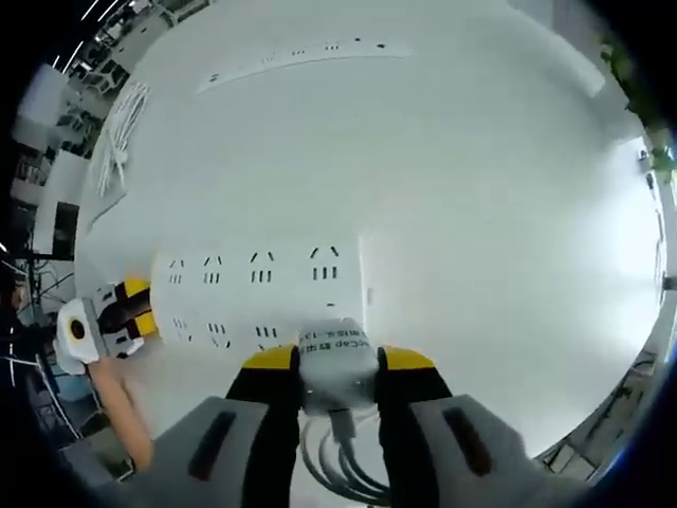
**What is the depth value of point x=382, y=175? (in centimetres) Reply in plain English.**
From where the picture was taken, point x=382, y=175 is about 17.1 cm away.

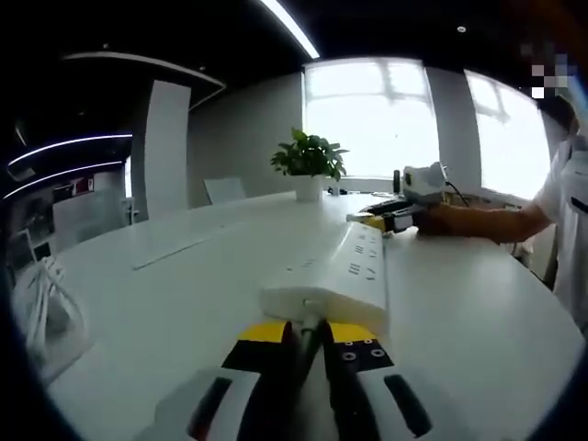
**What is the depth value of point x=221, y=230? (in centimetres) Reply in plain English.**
From where the picture was taken, point x=221, y=230 is about 38.8 cm away.

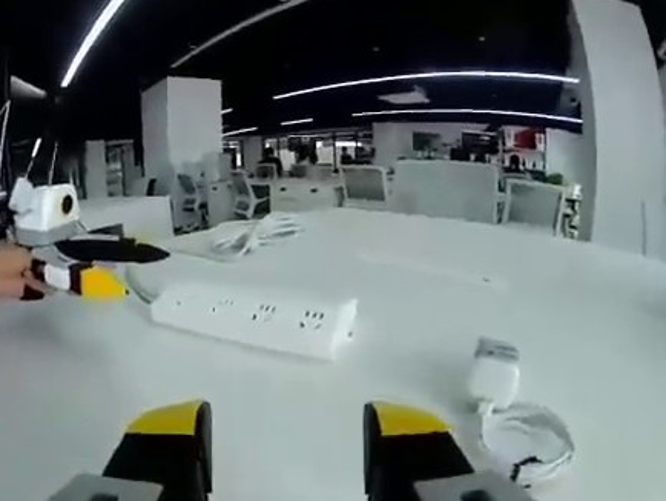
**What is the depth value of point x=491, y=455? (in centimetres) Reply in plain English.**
From where the picture was taken, point x=491, y=455 is about 14.7 cm away.

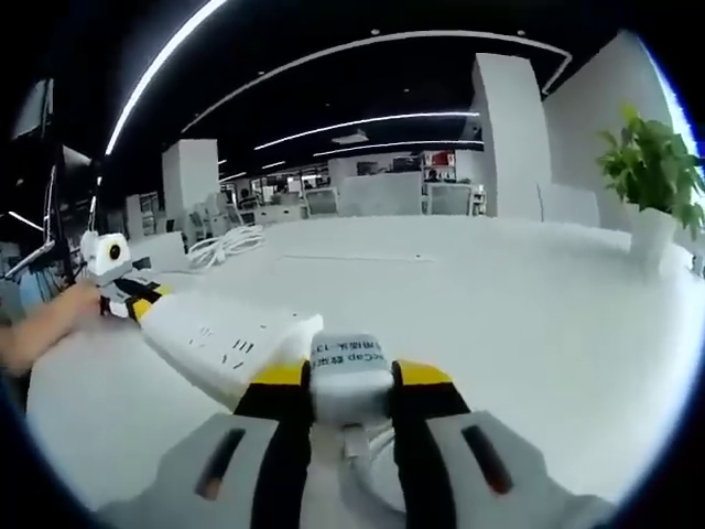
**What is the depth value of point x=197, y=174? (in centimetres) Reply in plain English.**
From where the picture was taken, point x=197, y=174 is about 358.6 cm away.

